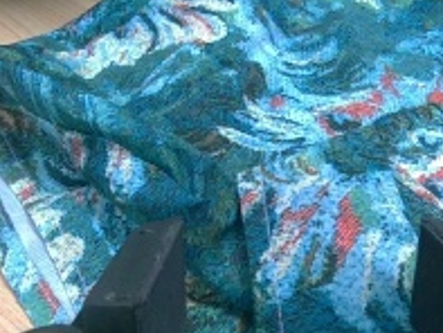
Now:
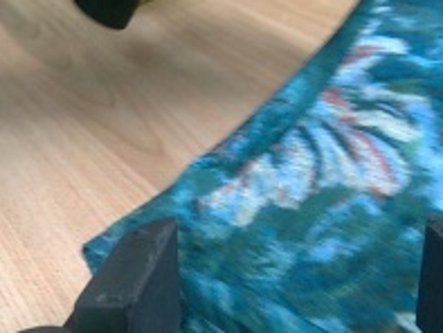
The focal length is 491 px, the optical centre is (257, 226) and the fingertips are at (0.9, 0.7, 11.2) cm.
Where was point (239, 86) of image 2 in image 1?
out of view
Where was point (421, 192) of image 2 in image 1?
[238, 45]
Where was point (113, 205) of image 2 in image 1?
out of view
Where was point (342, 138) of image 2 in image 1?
[176, 17]
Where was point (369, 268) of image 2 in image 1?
[191, 89]
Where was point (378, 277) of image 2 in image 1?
[199, 96]
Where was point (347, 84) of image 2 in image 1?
out of view
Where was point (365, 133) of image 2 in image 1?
[193, 11]
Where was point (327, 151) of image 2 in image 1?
[162, 27]
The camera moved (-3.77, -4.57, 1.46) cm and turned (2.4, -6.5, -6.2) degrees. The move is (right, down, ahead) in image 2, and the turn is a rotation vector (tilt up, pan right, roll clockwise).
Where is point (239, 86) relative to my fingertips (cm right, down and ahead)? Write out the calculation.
In image 1: out of view, so can't triangulate
Depth ~ 22.1 cm
Right of the camera = (x - centre x) * depth / focal length = (239 - 257) * 22.1 / 491 = -0.8 cm
Down from the camera = (y - centre y) * depth / focal length = (86 - 226) * 22.1 / 491 = -6.3 cm
From the fingertips = (right, down, depth) - fingertips = (-0.8, -6.3, 22.1) - (0.9, 0.7, 11.2) = (-1.7, -7.0, 10.9) cm
Between the fingers? no
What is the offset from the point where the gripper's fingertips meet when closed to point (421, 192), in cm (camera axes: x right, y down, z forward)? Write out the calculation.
In image 1: (238, 45)
Lens distortion: small
Corrected for the turn = (238, 45) rotated by (-2.4, 6.5, 6.2) degrees = (312, 69)
Shift in y = 69 - 192 = -123 px
Pixels from centre = 69 - 226 = -157 px
Depth = (focal length * move down - pixels from centre * move ahead) / shift = (491 * (-4.57) - (-157) * 1.46) / (-123) = (-2243.87 - (-229.22)) / (-123) = -2014.65 / (-123) = 16.4 cm
Right of the camera = (x - centre x) * depth / focal length = (421 - 257) * 16.4 / 491 = 5.5 cm
Down from the camera = (y - centre y) * depth / focal length = (192 - 226) * 16.4 / 491 = -1.1 cm
From the fingertips = (right, down, depth) - fingertips = (5.5, -1.1, 16.4) - (0.9, 0.7, 11.2) = (4.6, -1.8, 5.2) cm
Between the fingers? no
